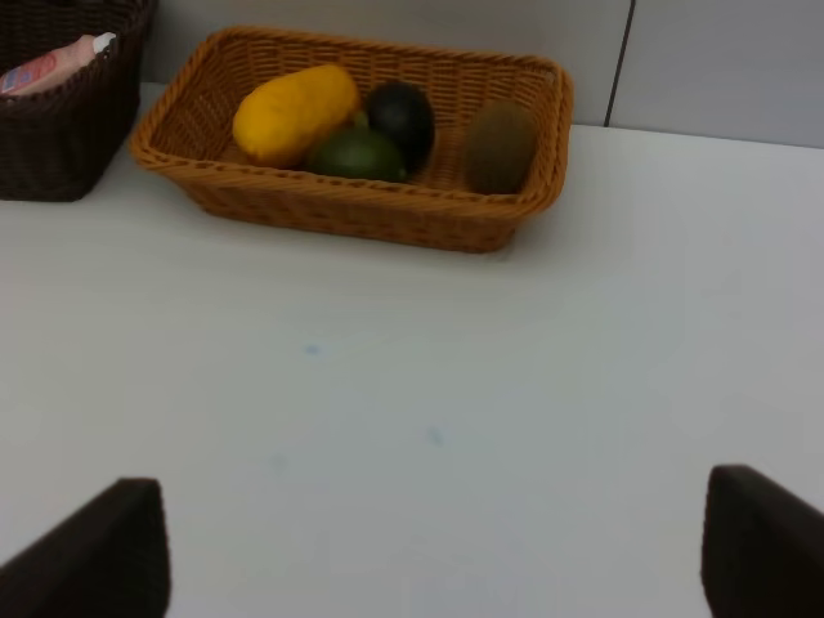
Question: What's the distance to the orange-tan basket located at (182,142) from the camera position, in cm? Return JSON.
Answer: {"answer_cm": 57.9}

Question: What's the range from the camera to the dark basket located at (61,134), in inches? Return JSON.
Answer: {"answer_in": 21.3}

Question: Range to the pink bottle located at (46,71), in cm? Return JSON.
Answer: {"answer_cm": 60.8}

